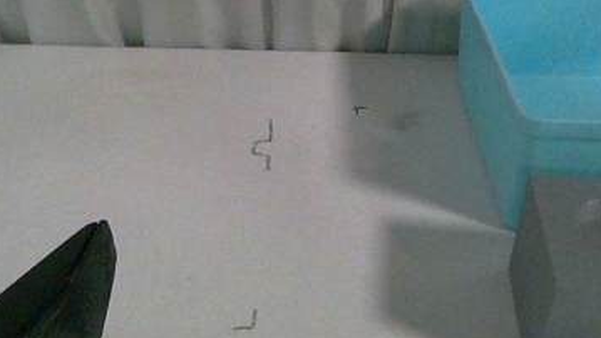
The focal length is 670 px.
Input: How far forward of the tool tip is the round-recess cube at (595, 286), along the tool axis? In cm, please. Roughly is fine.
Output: 16 cm.
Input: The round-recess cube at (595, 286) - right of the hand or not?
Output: Yes.
